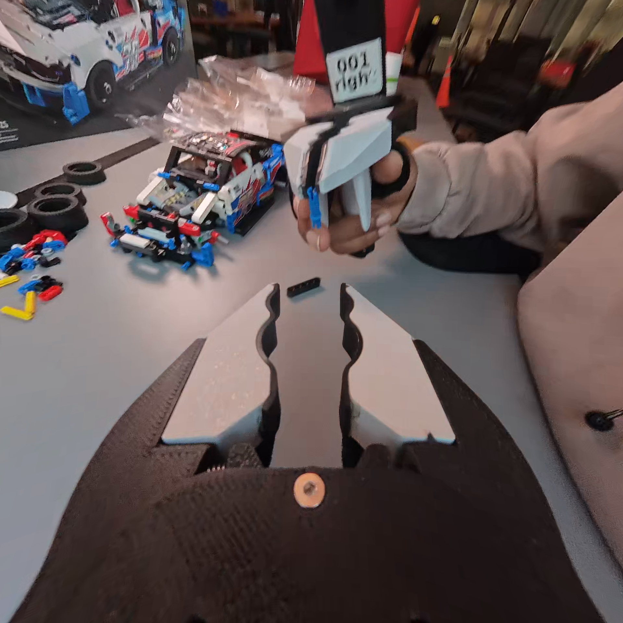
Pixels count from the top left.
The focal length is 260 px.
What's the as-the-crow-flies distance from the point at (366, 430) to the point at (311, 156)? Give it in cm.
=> 11.8
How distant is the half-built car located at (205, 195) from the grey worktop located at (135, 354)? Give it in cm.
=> 17.5
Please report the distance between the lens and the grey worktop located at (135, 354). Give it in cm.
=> 19.6
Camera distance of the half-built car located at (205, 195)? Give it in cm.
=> 27.7
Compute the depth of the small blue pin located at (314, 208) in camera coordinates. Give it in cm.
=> 12.5
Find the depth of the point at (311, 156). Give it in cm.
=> 12.2
